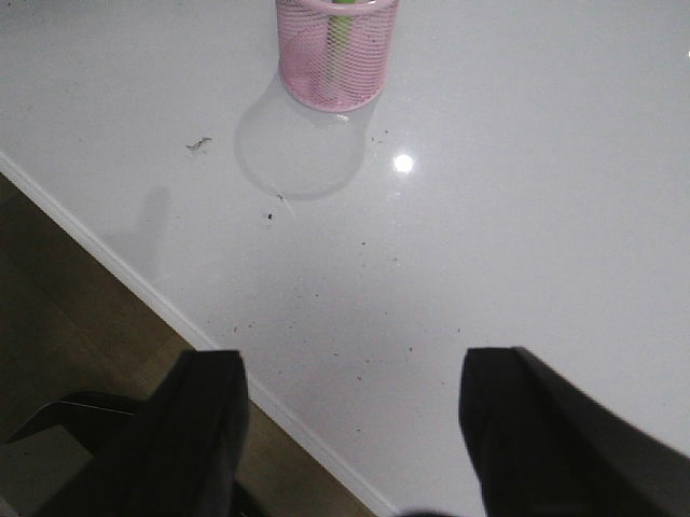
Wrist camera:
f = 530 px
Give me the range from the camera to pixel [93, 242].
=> 34.2 centimetres
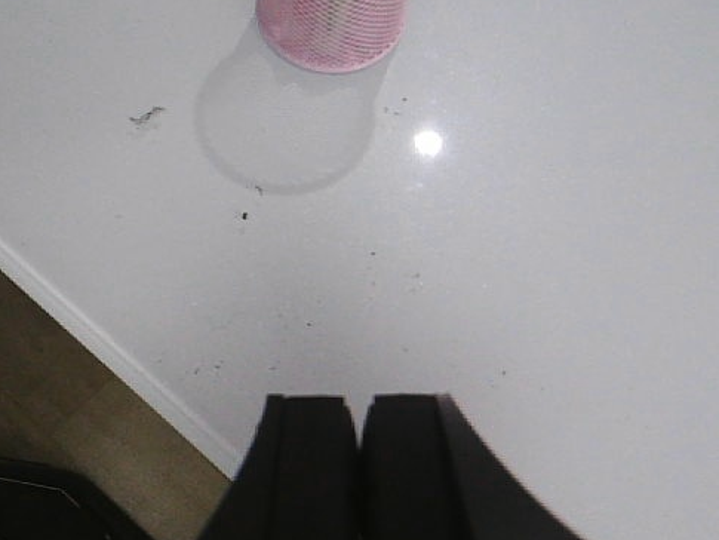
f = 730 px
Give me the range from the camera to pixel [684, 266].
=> 36.6 centimetres
